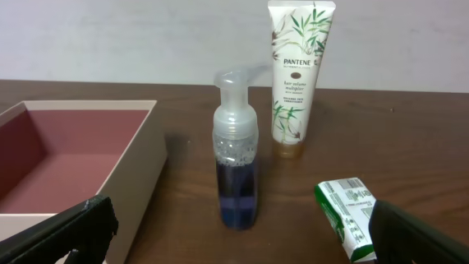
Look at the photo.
If the goal is to get the soap box at (x=348, y=217) farther from the photo's vertical midline, should I tap its left or right side?
left
To get the soap box at (x=348, y=217) more centred, should the arm rotate the camera a bit left?
no
